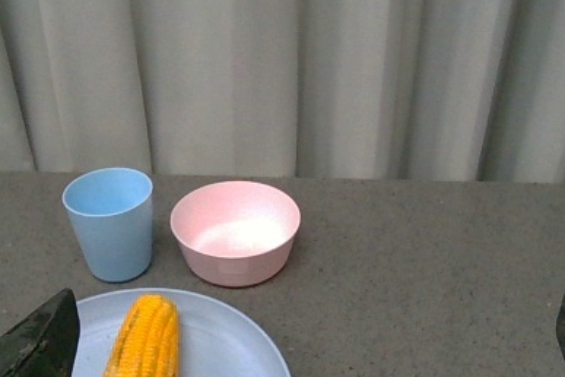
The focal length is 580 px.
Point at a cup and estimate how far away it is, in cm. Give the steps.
Location: (114, 195)
Edges: (108, 168), (108, 281)
Apparent size = 281 − 168 = 113 px
True size ≈ 10.2 cm
Distance from the camera = focal length × true size / apparent size = 580 × 10.2 / 113 = 52.4 cm
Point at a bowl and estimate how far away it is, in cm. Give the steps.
Location: (234, 228)
Edges: (174, 234), (295, 234)
Apparent size = 295 − 174 = 121 px
True size ≈ 11.3 cm
Distance from the camera = focal length × true size / apparent size = 580 × 11.3 / 121 = 54.2 cm
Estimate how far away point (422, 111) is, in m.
0.68
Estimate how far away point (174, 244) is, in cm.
57.4
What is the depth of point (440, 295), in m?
0.51
